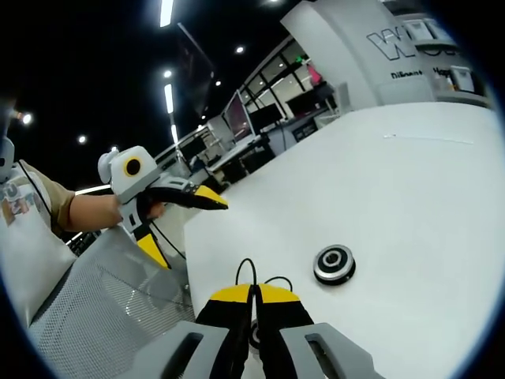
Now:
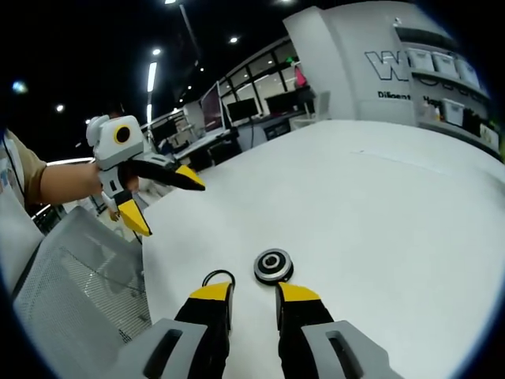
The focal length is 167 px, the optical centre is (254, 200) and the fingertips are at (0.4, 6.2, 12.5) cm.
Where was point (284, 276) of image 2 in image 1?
[347, 274]
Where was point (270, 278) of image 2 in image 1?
[332, 277]
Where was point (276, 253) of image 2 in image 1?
[337, 249]
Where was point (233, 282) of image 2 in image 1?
[290, 286]
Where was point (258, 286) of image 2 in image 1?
[318, 287]
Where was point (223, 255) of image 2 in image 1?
[275, 261]
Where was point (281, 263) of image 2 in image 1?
[343, 260]
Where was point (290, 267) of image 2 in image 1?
[352, 263]
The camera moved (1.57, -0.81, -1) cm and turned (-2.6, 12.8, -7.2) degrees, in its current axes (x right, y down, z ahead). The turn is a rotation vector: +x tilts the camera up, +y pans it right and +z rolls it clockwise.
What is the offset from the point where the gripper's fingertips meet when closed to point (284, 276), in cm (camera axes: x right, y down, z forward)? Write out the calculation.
Match in image 1: (347, 274)
Lens distortion: too large to triangulate
Estimated depth: about 16.1 cm
Right of the camera: about 3.2 cm
Down from the camera: about 8.0 cm
From the fingertips = (right, down, depth) - fingertips = (3.2, 8.0, 16.1) - (0.4, 6.2, 12.5) = (2.8, 1.8, 3.6) cm
Between the fingers? no
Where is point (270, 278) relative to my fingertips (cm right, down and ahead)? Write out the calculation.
Match in image 1: (332, 277)
Lens distortion: too large to triangulate
Estimated depth: about 15.9 cm
Right of the camera: about 1.6 cm
Down from the camera: about 8.1 cm
From the fingertips = (right, down, depth) - fingertips = (1.6, 8.1, 15.9) - (0.4, 6.2, 12.5) = (1.2, 1.9, 3.4) cm
Between the fingers? no
